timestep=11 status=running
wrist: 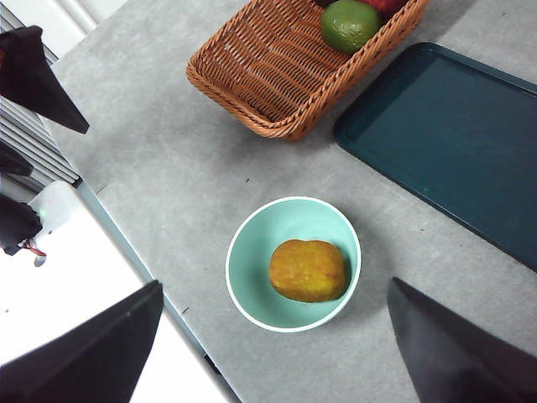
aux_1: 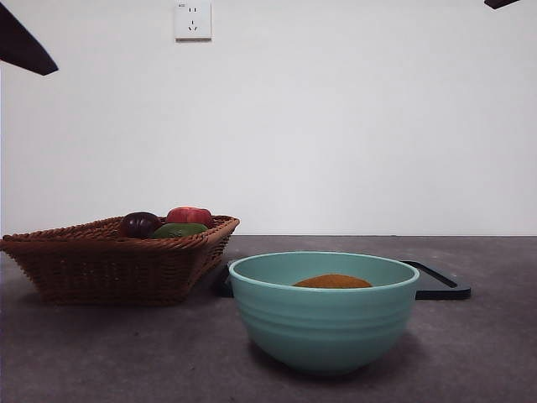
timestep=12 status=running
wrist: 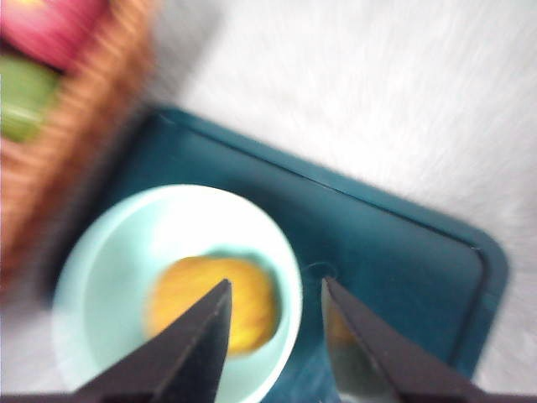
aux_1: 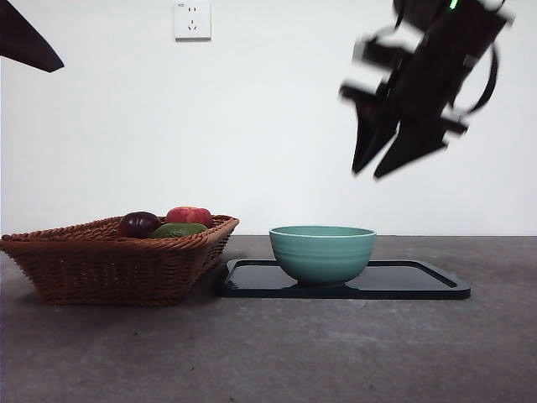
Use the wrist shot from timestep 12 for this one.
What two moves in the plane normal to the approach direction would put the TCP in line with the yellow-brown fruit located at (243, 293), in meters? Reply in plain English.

Getting the TCP in line with the yellow-brown fruit located at (243, 293) takes 0.02m to the left and 0.05m down.

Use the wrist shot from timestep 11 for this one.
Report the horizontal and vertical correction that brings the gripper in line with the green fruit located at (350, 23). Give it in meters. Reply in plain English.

Aiming the tool tip at the green fruit located at (350, 23) without moving forward requires 0.08m to the right and 0.10m up.

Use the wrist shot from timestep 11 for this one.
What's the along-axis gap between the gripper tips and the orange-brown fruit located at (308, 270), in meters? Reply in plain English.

The forward offset of the orange-brown fruit located at (308, 270) from the gripper's fingertips along the approach axis is 0.18m.

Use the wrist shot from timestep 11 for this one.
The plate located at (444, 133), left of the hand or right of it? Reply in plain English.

To grasp the plate located at (444, 133), the jaws have to slide right.

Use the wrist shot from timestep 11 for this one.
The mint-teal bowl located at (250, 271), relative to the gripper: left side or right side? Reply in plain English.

The side of the gripper that the mint-teal bowl located at (250, 271) is on is the left.

